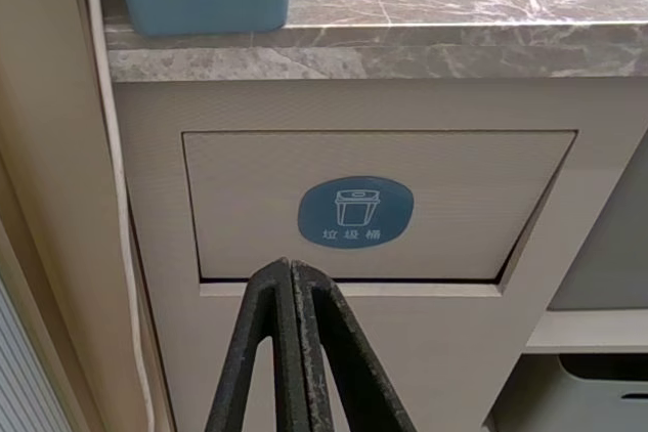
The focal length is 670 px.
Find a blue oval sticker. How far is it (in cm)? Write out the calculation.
Location: (357, 209)
Edge pixels: (298, 212), (412, 212)
Apparent span = 412 − 298 = 114 px
Actual span ≈ 10.0 cm
Distance = focal length × actual span / apparent span = 670 × 10.0 / 114 = 58.8 cm
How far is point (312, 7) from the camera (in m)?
0.388
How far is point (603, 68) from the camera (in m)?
0.406
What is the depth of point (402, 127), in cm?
50.1
